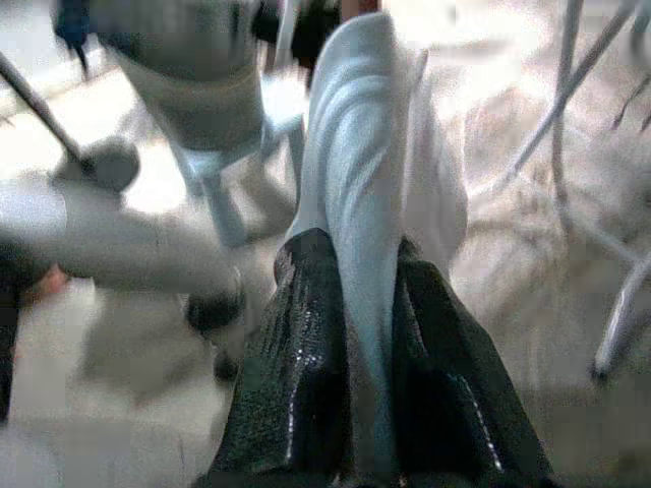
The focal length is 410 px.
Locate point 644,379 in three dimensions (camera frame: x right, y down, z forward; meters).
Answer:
(0.671, 0.296, 0.863)

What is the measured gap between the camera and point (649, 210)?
1.05 m

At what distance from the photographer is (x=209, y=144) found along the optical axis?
3.032ft

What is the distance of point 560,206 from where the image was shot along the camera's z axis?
0.98 m

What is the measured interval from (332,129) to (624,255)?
3.305ft

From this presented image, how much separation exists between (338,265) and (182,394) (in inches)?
38.21

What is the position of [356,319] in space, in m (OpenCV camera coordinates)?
(0.005, 0.013, 0.065)

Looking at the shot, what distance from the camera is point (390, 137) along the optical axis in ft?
0.25

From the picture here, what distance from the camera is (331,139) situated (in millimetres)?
80

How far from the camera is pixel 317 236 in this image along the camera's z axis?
0.08 m

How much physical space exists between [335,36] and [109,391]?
1.06 metres

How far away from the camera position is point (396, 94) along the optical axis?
0.08 m

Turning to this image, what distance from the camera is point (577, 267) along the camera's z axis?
991 millimetres

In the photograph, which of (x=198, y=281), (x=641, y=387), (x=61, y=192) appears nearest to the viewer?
(x=61, y=192)

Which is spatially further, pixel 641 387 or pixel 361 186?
pixel 641 387

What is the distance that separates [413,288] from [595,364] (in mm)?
1018

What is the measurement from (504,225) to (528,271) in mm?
147

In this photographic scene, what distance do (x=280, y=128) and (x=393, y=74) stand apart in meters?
0.93

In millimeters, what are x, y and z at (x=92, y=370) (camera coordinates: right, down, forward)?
(-554, 314, 979)

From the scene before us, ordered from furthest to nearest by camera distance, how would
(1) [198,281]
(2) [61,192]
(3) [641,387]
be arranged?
(3) [641,387], (1) [198,281], (2) [61,192]

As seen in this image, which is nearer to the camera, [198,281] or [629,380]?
[198,281]

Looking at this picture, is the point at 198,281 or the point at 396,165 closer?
the point at 396,165

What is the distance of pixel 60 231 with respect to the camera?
41.9 cm
